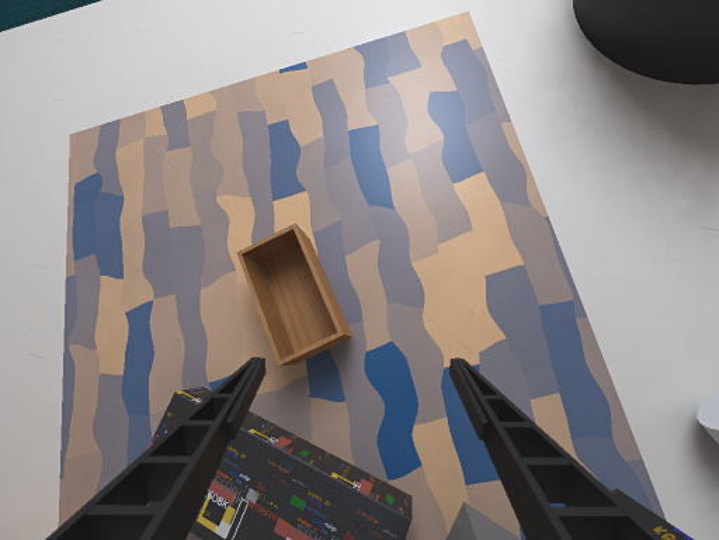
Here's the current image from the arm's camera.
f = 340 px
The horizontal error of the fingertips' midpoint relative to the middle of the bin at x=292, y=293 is 74 mm.
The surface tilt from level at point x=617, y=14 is 77 deg.
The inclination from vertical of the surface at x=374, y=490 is 0 deg.
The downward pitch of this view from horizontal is 74 deg.
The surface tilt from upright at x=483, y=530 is 0 deg.
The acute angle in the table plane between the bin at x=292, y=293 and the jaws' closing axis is 65 deg.
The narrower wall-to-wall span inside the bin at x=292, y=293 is 41 mm.
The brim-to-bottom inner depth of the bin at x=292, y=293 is 31 mm.
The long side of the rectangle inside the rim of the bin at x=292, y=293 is 79 mm.
